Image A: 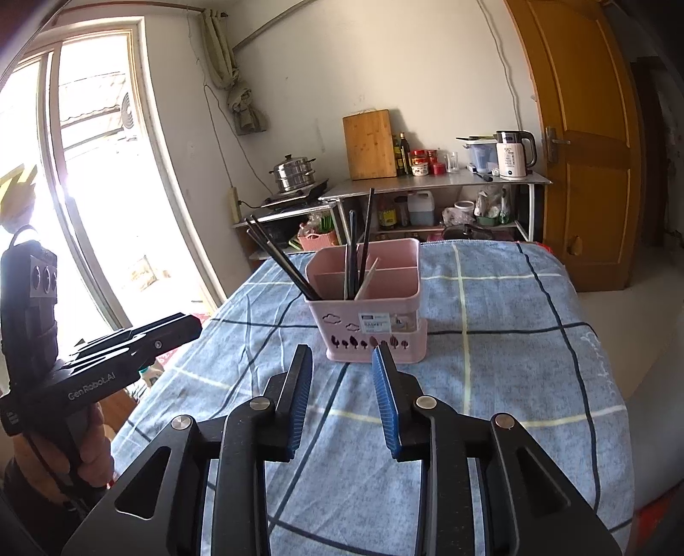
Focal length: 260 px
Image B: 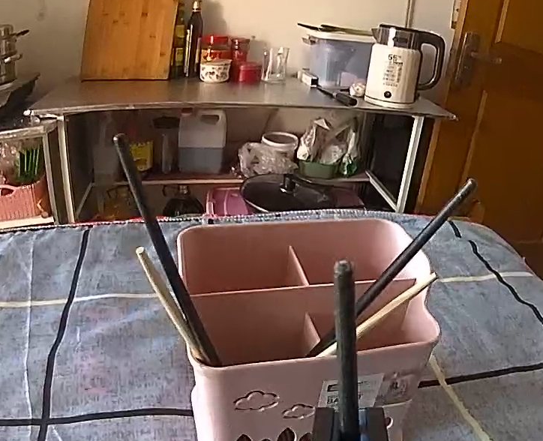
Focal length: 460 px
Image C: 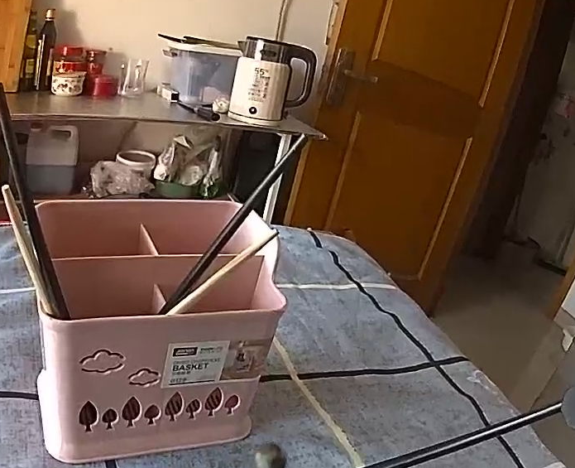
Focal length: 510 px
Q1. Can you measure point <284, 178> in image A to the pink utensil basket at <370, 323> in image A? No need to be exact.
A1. Roughly 1398 mm.

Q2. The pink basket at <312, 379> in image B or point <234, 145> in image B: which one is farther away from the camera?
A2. Point <234, 145> in image B, I'd say.

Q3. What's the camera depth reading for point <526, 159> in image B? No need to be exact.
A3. Estimated at 1534 mm.

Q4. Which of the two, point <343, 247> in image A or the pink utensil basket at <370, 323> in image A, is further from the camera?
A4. point <343, 247> in image A

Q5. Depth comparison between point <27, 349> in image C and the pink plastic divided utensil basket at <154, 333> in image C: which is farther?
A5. Probably point <27, 349> in image C.

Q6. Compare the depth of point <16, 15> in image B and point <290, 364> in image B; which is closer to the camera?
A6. point <290, 364> in image B

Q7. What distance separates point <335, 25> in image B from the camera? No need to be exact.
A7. About 1569 mm.

